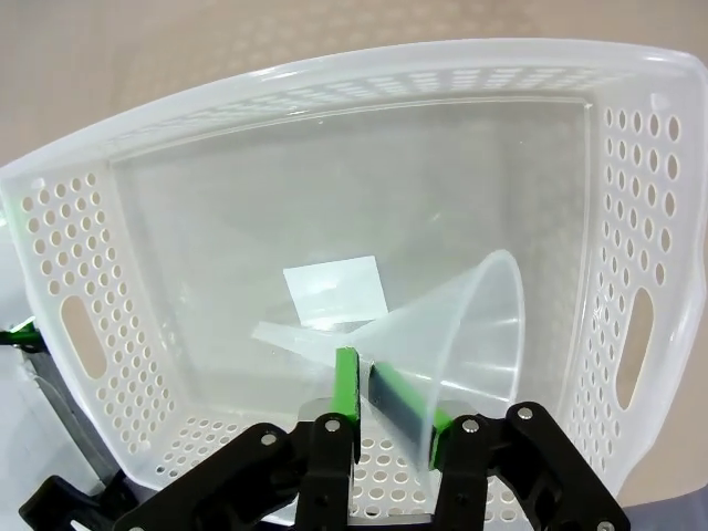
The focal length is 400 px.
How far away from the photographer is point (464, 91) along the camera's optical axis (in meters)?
0.150

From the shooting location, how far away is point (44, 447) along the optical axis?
1708mm

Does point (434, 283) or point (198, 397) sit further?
point (198, 397)

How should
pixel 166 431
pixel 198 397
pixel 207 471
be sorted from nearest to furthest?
1. pixel 207 471
2. pixel 166 431
3. pixel 198 397

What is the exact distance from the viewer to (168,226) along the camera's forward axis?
0.216 metres

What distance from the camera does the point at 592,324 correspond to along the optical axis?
17.6 centimetres

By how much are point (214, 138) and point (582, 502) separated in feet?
0.691

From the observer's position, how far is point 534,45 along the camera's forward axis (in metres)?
0.083

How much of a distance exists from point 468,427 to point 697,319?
0.089 m

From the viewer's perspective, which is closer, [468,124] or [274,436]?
[274,436]

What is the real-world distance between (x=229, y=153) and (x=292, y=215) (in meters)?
0.046

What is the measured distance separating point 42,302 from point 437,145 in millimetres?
215

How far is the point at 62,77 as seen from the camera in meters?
0.191

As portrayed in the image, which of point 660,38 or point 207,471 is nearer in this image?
point 207,471

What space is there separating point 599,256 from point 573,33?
103 millimetres

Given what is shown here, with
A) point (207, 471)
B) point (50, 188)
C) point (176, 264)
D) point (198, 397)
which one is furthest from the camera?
point (198, 397)

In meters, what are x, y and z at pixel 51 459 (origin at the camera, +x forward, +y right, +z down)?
(1.727, -1.854, 1.151)

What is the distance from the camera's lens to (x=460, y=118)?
16.0 cm

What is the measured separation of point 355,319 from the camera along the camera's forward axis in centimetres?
21.3

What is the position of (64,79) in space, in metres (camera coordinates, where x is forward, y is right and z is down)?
(0.192, -0.192, -0.126)

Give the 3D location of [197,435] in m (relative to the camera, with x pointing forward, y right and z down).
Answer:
(0.249, -0.111, 0.115)

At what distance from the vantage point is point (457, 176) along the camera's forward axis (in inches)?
6.75

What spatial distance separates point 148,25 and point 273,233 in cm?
13.9
